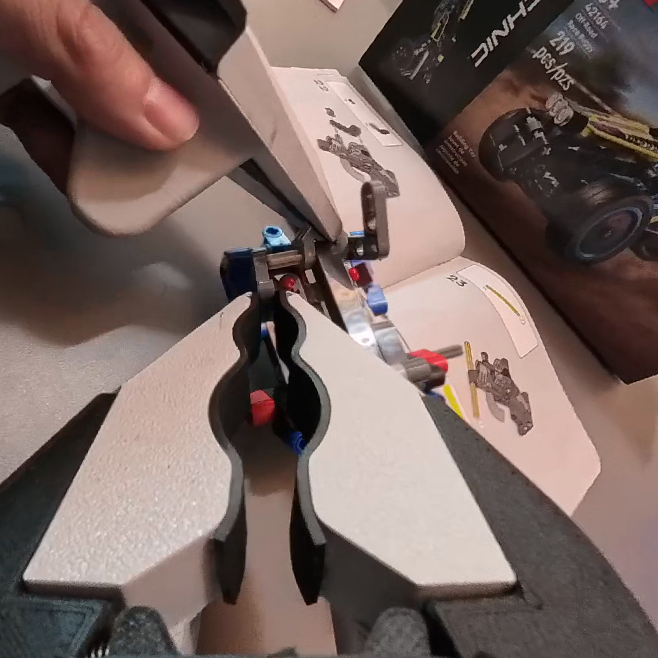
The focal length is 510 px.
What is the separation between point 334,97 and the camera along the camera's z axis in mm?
288

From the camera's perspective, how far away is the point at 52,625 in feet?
0.179

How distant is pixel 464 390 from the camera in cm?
23.3

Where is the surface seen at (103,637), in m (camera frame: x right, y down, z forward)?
(-0.027, 0.036, 0.056)

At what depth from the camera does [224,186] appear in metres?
0.215

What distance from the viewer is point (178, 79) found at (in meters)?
0.121

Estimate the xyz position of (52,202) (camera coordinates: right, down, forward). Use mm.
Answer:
(-95, -43, 163)

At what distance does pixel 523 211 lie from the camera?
1.023 feet

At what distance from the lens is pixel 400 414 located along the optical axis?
0.092 meters

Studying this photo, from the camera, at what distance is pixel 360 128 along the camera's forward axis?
0.924 ft

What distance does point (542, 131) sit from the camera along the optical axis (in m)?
0.287

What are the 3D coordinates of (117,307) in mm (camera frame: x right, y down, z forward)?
(-71, -7, 161)
